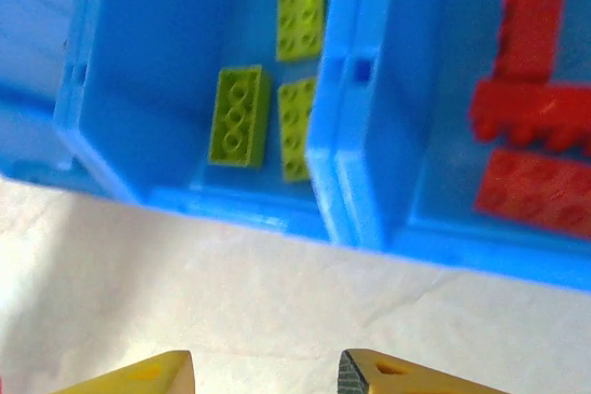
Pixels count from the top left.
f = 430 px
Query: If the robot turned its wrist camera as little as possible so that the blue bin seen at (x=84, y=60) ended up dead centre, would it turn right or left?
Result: Left
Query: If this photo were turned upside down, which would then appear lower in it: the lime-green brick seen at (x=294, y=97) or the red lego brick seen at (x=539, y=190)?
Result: The lime-green brick
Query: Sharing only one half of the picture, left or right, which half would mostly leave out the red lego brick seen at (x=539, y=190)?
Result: Left
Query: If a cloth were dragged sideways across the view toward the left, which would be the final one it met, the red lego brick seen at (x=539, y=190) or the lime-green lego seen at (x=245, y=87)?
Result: The lime-green lego
